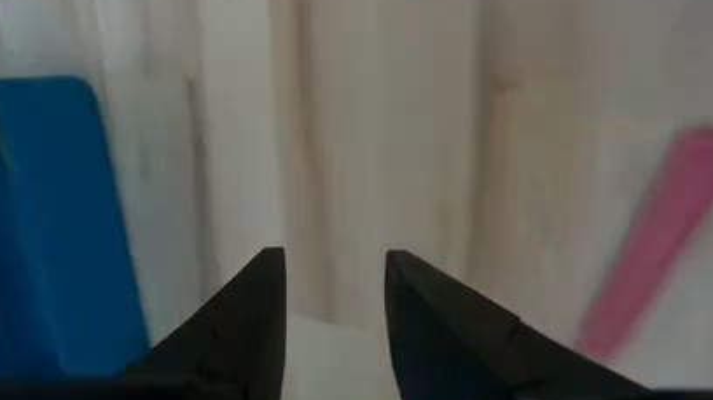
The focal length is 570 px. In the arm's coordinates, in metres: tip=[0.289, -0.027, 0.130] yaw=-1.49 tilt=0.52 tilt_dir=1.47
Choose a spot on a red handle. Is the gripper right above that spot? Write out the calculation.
Red handle: pixel (661, 233)
Where the gripper would land: (495, 151)
Error right in the picture: about 0.061 m
Error up in the picture: about -0.024 m
Picture right, in the arm's axes = (cos(yaw), sin(yaw)) = (cos(-1.49), sin(-1.49)) = (0.081, -0.997)
Picture up, in the arm's axes = (-sin(yaw), cos(yaw)) = (0.997, 0.081)
Move = error right * picture right + error up * picture up = 0.061 * (0.081, -0.997) + (-0.024) * (0.997, 0.081) = (-0.019, -0.063) m
Target = tip + move = (0.289, -0.027) + (-0.019, -0.063) = (0.270, -0.090) m
Distance to move = sqrt((-0.019)^2 + (-0.063)^2) = 0.066 m
Lined up (within 0.02 m)? 0.066 >= 0.02, so no
